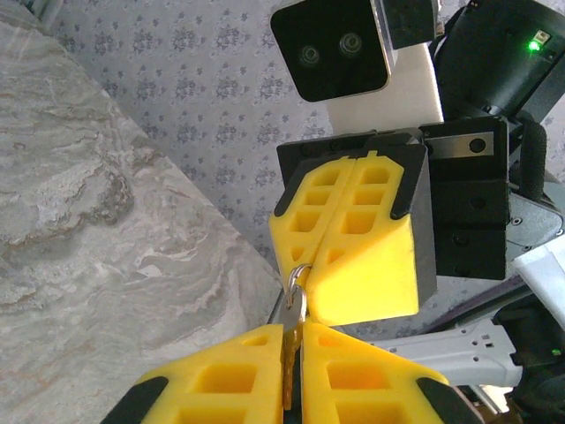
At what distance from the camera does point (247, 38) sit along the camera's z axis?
0.61 metres

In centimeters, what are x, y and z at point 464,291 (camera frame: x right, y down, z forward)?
(35.9, 16.0, 69.4)

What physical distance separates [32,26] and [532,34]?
0.75 m

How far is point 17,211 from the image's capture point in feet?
1.31

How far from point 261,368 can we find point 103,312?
407 millimetres

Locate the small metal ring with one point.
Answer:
(300, 276)

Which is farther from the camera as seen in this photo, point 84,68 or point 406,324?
point 406,324

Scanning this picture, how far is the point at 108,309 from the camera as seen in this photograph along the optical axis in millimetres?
411

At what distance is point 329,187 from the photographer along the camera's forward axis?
128 millimetres

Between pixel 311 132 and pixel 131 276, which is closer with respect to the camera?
pixel 131 276

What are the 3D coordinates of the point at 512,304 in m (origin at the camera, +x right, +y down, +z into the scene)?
(0.266, 0.108, 0.405)

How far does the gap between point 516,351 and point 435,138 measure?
1.126ft

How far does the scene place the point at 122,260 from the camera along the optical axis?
46.4cm

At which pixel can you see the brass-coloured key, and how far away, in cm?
[290,340], 8.8 cm

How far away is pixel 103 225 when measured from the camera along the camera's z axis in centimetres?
47.5

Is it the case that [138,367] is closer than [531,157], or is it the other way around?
[531,157]

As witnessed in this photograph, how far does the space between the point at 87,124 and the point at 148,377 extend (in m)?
0.61

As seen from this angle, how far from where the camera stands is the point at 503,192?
137mm

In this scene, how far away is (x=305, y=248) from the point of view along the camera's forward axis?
0.357ft
